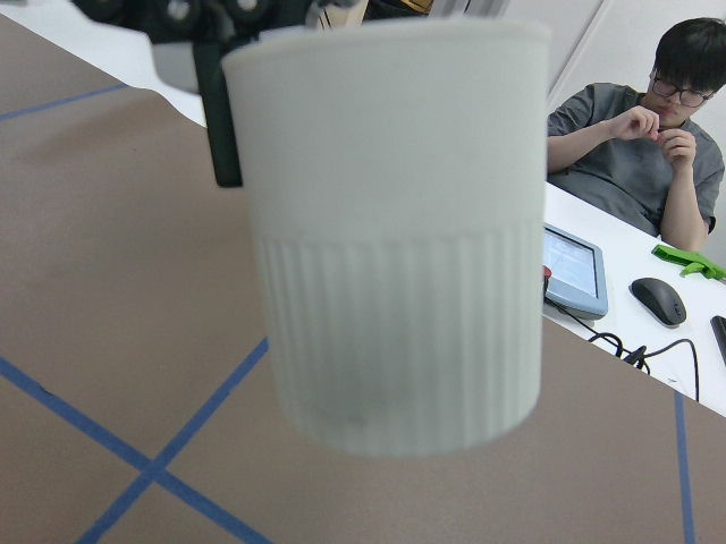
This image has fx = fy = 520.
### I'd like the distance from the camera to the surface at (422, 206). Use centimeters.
It's about 13.3 centimeters away.

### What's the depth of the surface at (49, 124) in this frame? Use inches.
About 23.3 inches from the camera.

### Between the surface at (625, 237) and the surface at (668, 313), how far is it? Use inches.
Approximately 10.9 inches.

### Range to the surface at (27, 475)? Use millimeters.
I'd estimate 317 millimeters.

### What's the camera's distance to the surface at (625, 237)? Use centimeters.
115.0 centimeters from the camera.

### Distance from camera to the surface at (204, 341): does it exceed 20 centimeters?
yes

